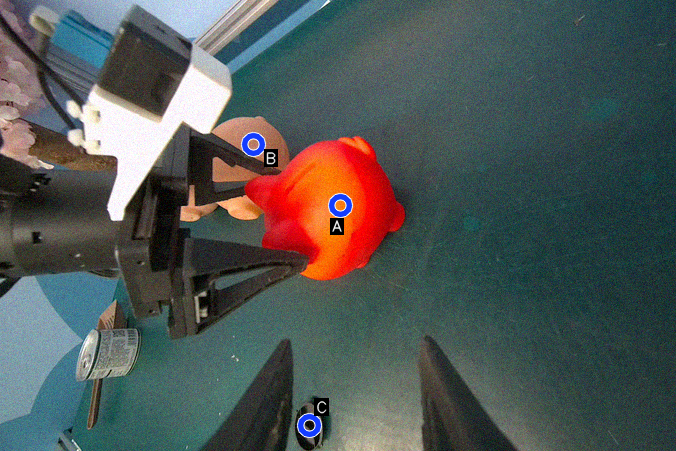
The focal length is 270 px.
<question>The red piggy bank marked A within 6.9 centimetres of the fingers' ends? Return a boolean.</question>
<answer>False</answer>
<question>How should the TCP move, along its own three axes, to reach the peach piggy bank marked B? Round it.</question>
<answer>Left 11 centimetres, up 1 centimetre and forward 25 centimetres</answer>
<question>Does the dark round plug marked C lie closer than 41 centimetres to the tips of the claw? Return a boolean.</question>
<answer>True</answer>
